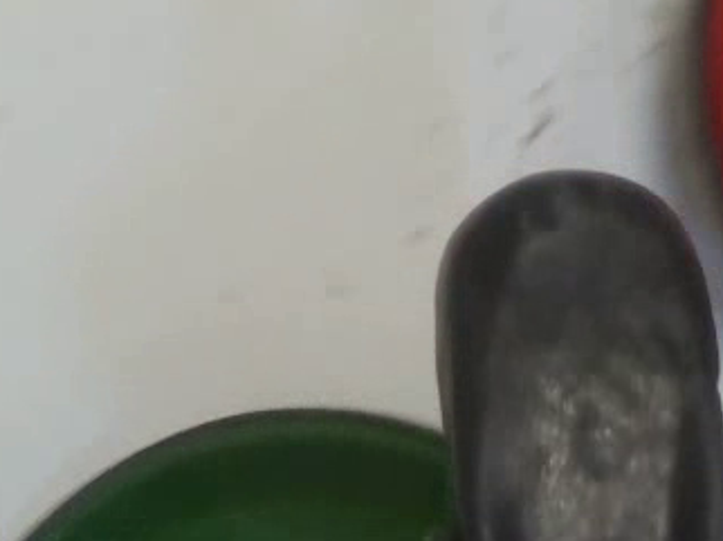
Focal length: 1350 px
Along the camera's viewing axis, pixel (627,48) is 41.1 centimeters out.
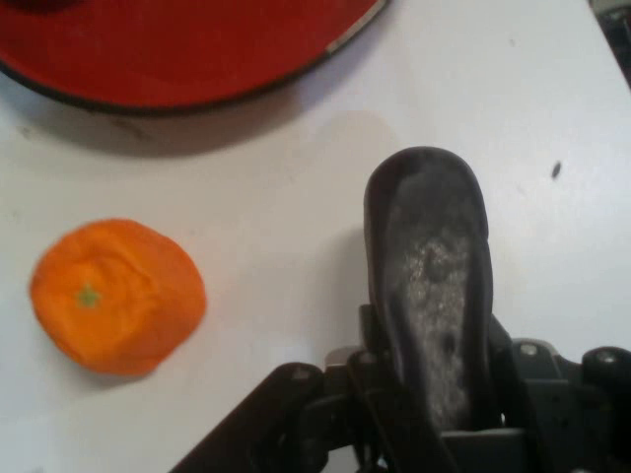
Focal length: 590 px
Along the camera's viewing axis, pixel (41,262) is 21.7 centimeters out.
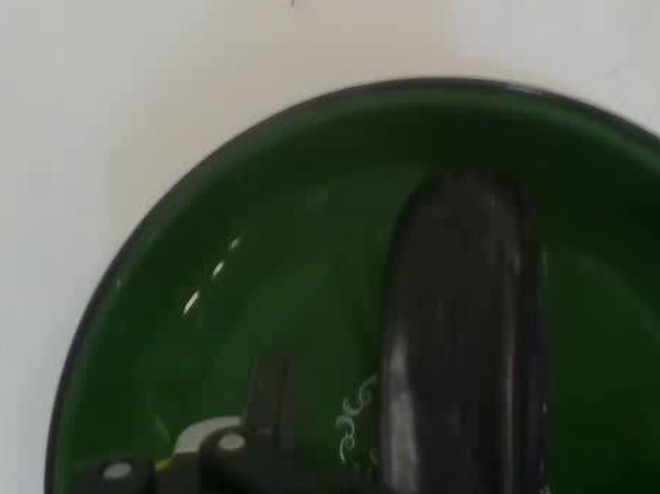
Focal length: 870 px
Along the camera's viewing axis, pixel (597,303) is 24.5 centimeters out.
